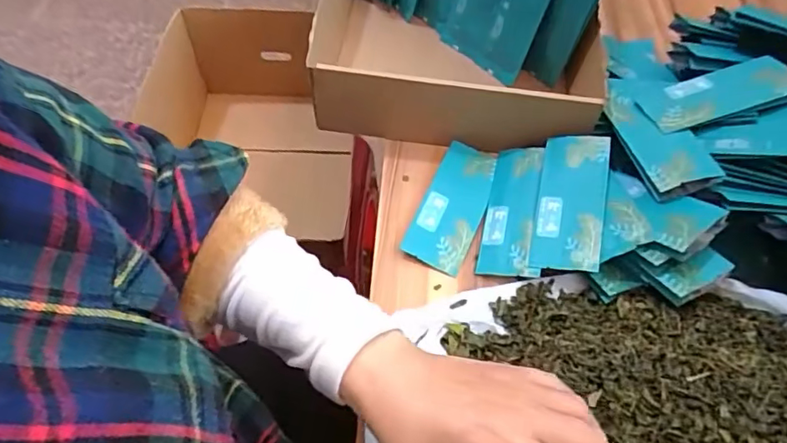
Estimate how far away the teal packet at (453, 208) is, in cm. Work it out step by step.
Edge pixels: (480, 151), (426, 265)
Real size ≈ 11.6 cm
Apparent size = sqrt((480 - 426)^2 + (265 - 151)^2) = 126 px
Focal length ≈ 540 px
Distance from the camera = focal length * real size / apparent size = 540 * 11.6 / 126 = 49.7 cm
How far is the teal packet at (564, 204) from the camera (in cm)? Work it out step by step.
Edge pixels: (577, 136), (563, 270)
Real size ≈ 11.8 cm
Apparent size = sqrt((577 - 563)^2 + (270 - 136)^2) = 135 px
Distance from the camera = focal length * real size / apparent size = 540 * 11.8 / 135 = 47.2 cm
